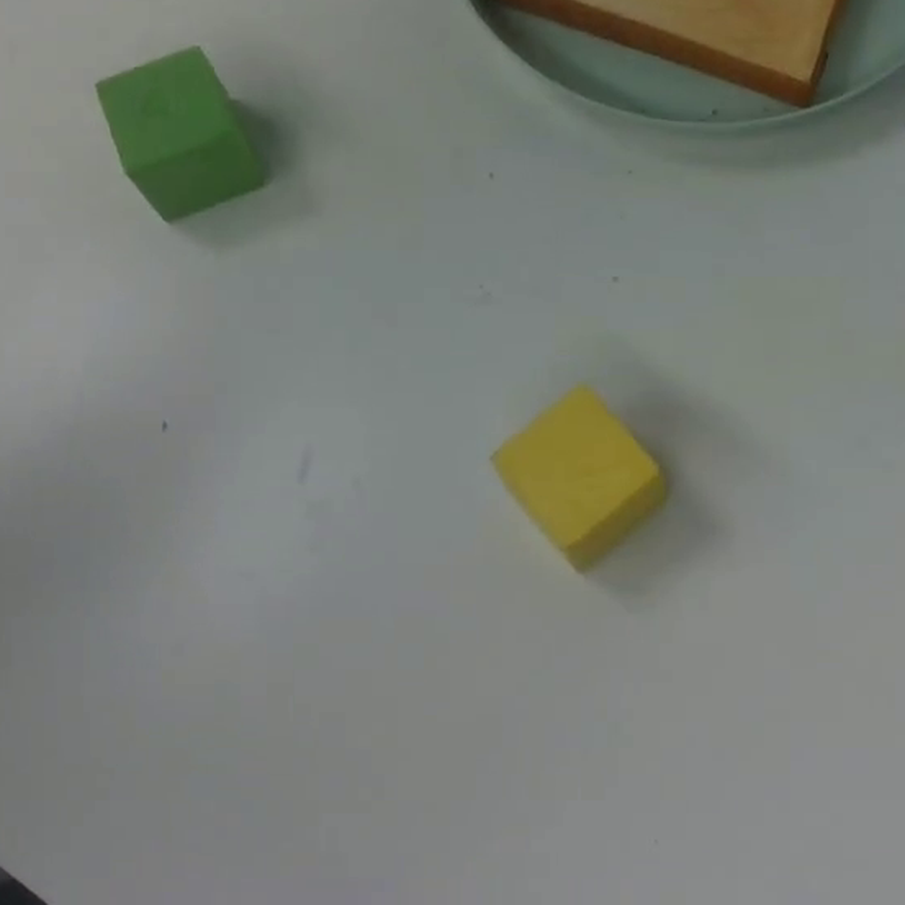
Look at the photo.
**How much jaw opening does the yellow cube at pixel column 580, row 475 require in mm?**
around 39 millimeters

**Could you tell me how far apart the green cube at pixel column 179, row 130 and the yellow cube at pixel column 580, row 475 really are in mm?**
around 169 millimeters

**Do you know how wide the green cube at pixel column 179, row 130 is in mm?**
around 40 millimeters

